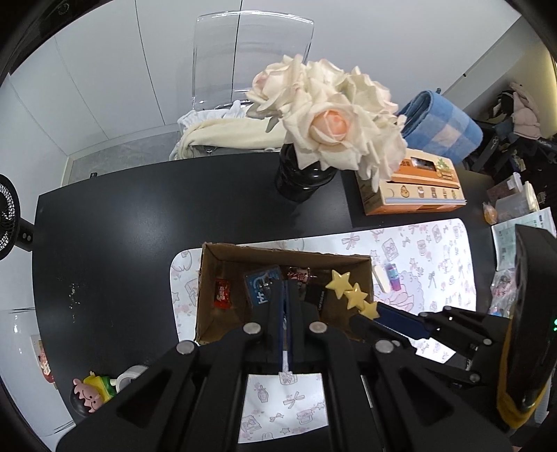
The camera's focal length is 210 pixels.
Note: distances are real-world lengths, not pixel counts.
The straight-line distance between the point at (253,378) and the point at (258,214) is 11.3 inches.
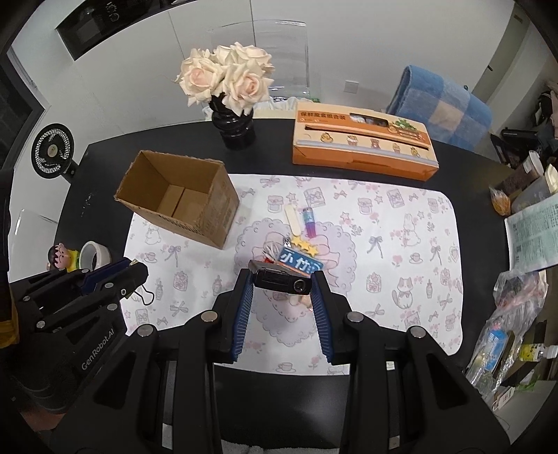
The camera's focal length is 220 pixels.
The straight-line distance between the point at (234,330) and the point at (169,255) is 15.6 inches.
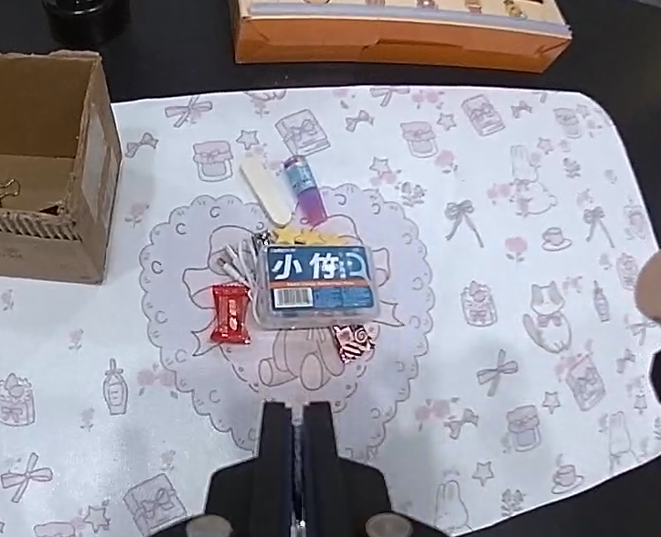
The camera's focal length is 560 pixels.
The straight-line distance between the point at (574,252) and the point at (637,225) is 4.1 inches.
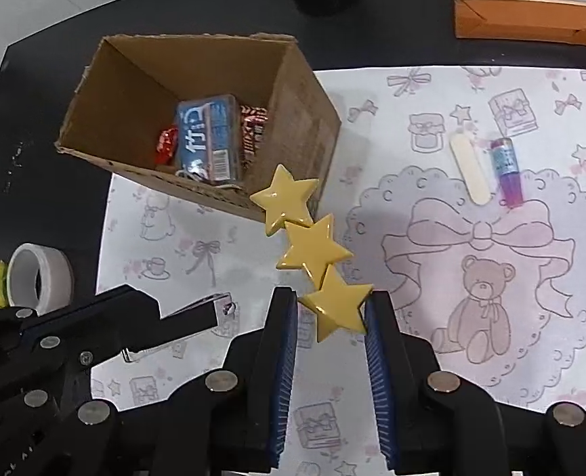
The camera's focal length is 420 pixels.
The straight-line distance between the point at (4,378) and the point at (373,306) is 4.2 inches.
